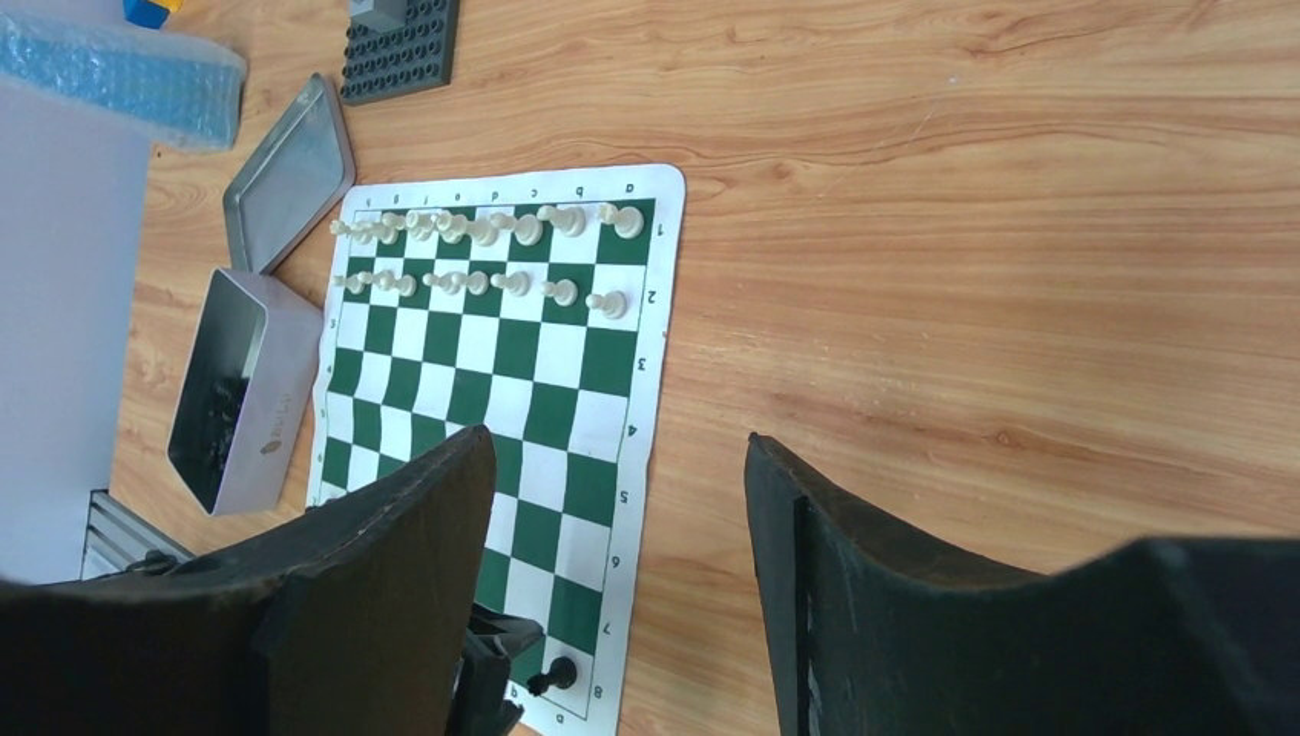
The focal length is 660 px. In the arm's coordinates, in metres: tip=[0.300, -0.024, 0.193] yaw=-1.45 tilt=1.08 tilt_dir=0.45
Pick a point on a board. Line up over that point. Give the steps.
Board: pixel (440, 364)
Spot straight below the gripper: (844, 439)
Error right in the picture ~ -0.280 m
Error up in the picture ~ 0.054 m
Picture right, in the arm's axes = (cos(yaw), sin(yaw)) = (cos(-1.45), sin(-1.45)) = (0.121, -0.993)
Picture up, in the arm's axes = (-sin(yaw), cos(yaw)) = (0.993, 0.121)
Move = error right * picture right + error up * picture up = -0.280 * (0.121, -0.993) + 0.054 * (0.993, 0.121) = (0.020, 0.285) m
Goal = tip + move = (0.300, -0.024) + (0.020, 0.285) = (0.320, 0.261) m
Distance to move = sqrt(0.020**2 + 0.285**2) = 0.286 m
Lined up already (within 0.02 m)? 0.286 >= 0.02, so no
